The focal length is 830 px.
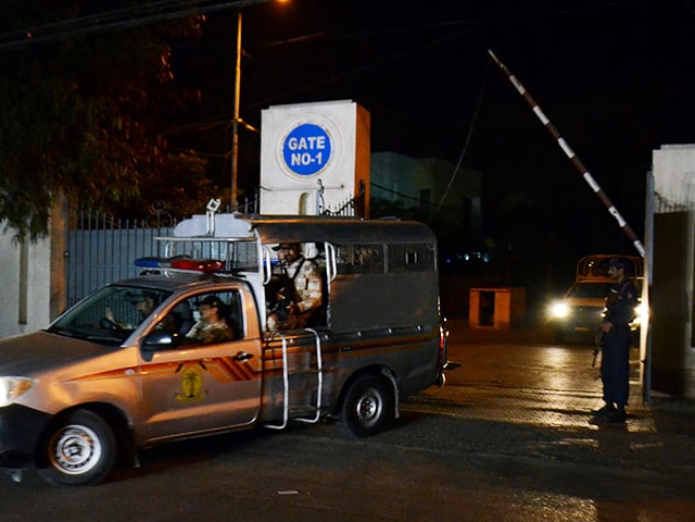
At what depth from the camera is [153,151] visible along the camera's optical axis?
50.0 ft

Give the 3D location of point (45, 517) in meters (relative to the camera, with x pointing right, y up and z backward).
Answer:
(-2.14, -1.81, -5.82)

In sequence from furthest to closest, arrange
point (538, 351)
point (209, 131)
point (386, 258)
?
point (209, 131), point (538, 351), point (386, 258)

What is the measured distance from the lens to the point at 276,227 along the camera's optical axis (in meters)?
7.99

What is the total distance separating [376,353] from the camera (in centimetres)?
869

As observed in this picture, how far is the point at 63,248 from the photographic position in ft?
44.0

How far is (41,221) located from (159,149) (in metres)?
3.06

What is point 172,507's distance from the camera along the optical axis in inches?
243

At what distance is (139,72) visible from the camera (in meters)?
14.2

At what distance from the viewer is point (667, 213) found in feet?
36.7

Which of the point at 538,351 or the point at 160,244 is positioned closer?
the point at 160,244

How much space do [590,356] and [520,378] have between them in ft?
11.8

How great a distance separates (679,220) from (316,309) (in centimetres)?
542

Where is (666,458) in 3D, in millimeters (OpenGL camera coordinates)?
(3071, -1901, -8157)

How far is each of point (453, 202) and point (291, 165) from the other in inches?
1060

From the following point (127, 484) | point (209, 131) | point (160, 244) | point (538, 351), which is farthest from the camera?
point (209, 131)

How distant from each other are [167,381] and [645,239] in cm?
651

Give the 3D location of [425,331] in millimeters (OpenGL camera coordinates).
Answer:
(854, -772, -9225)

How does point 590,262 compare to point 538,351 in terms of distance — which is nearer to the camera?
point 538,351

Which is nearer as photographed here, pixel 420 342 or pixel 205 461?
pixel 205 461

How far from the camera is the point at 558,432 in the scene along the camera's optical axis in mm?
9216

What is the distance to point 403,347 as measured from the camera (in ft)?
29.4

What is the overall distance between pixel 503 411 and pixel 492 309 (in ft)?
41.6
